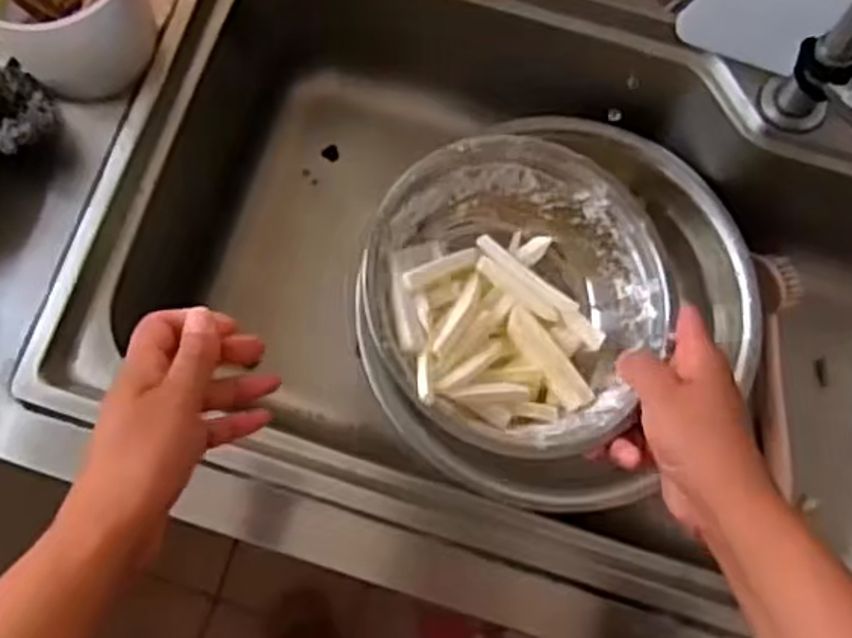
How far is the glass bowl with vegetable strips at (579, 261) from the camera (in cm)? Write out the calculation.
Edges: (521, 135), (523, 459)
Physical size ~ 19.1 cm
Size in pixels = sqrt((523 - 521)**2 + (459 - 135)**2) = 324 px
Focal length ~ 930 px
Depth = focal length * physical size / size in pixels = 930 * 19.1 / 324 = 54.8 cm
